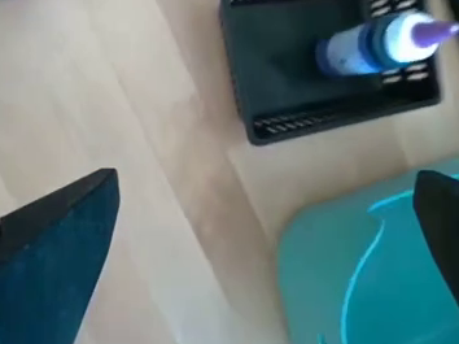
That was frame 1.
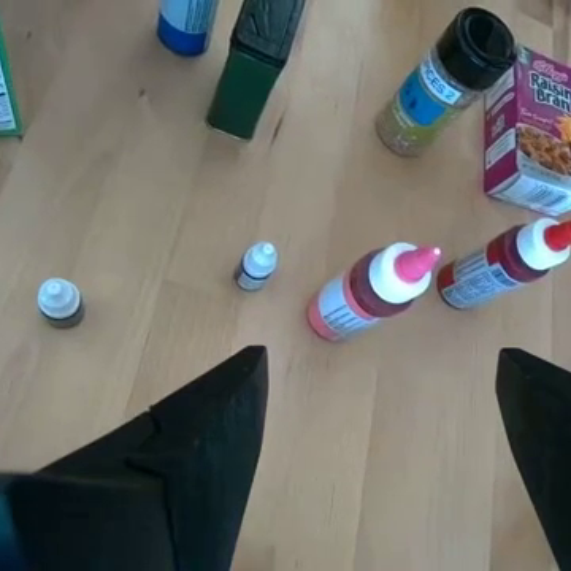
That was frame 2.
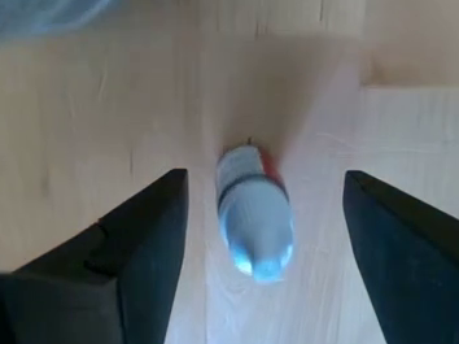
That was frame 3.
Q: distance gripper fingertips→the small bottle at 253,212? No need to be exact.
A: 12 mm
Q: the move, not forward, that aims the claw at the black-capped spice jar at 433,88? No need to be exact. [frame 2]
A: right by 47 mm, up by 56 mm
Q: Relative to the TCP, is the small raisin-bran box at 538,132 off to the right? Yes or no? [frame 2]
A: yes
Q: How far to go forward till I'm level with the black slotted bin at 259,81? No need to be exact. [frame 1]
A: 214 mm
